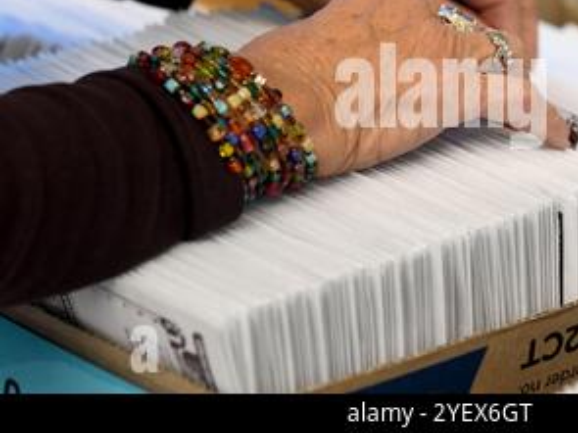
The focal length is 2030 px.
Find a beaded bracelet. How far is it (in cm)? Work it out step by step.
Position in the image: (236, 114)
Endpoints: (159, 46), (304, 183)
Apparent size = sqrt((304 - 159)^2 + (183 - 46)^2) = 199 px
Physical size: about 7.0 cm
Depth = focal length * physical size / apparent size = 2030 * 7.0 / 199 = 71.4 cm
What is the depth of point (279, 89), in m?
0.726
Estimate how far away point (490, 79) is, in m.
0.764
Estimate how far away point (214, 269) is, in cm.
69.4
